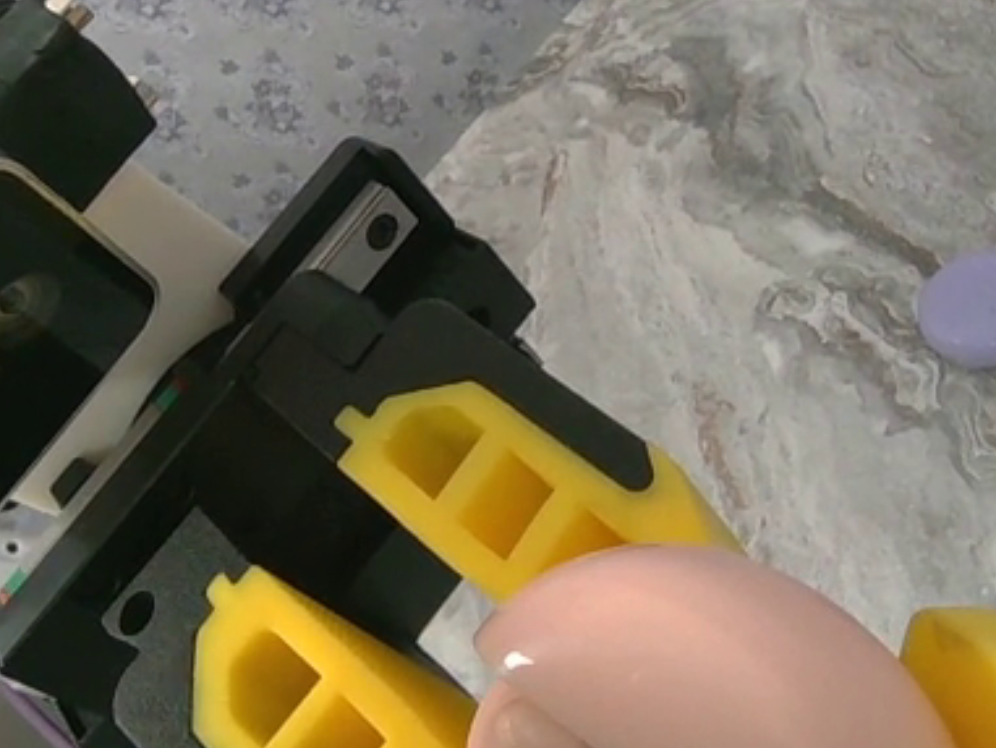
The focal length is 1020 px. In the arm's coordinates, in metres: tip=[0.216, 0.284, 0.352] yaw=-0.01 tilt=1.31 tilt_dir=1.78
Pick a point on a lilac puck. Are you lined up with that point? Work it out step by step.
Lilac puck: pixel (989, 307)
Where the gripper would land if lowered vertically: (471, 710)
Error right in the image ≈ 0.062 m
Error up in the image ≈ 0.237 m
Image right, in the arm's axes = (cos(yaw), sin(yaw)) = (cos(-0.01), sin(-0.01)) = (1.000, -0.010)
Image up, in the arm's axes = (-sin(yaw), cos(yaw)) = (0.010, 1.000)
Move = error right · image right + error up · image up = 0.062 · (1.000, -0.010) + 0.237 · (0.010, 1.000) = (0.064, 0.236) m
New position = tip + move = (0.216, 0.284) + (0.064, 0.236) = (0.280, 0.520) m
Distance to move = √(0.064² + 0.236²) = 0.245 m
Lined up (within 0.02 m)? 0.245 ≥ 0.02, so no
